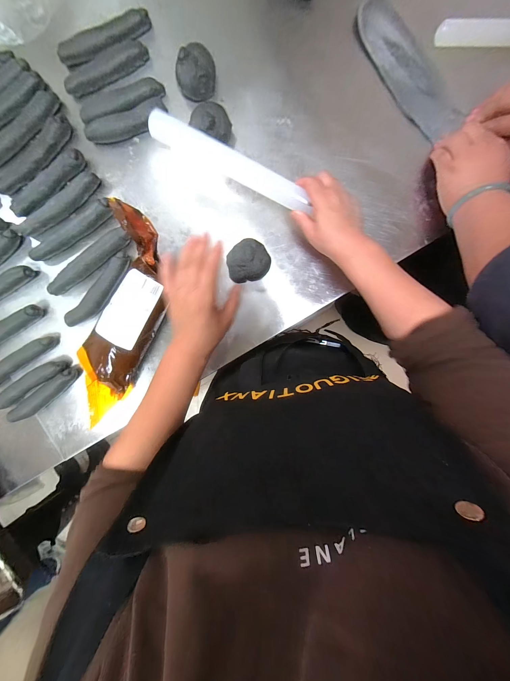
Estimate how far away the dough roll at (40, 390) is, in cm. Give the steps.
Opposite edges: (6, 418), (80, 368)
Physical size ≈ 16.0 cm
Size in pixels = √((80 - 6)² + (418 - 368)²) = 89 px
Focal length ≈ 250 px
Depth = focal length · physical size / size in pixels = 250 · 16.0 / 89 = 44.9 cm
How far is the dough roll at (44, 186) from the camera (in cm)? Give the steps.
Opposite edges: (13, 212), (82, 154)
Physical size ≈ 15.4 cm
Size in pixels = √((82 - 13)² + (212 - 154)²) = 90 px
Depth = focal length · physical size / size in pixels = 250 · 15.4 / 90 = 42.8 cm
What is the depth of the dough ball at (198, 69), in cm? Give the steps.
Opposite edges: (193, 42), (197, 103)
Physical size ≈ 9.5 cm
Size in pixels = √((197 - 193)² + (103 - 42)²) = 61 px
Depth = focal length · physical size / size in pixels = 250 · 9.5 / 61 = 38.9 cm
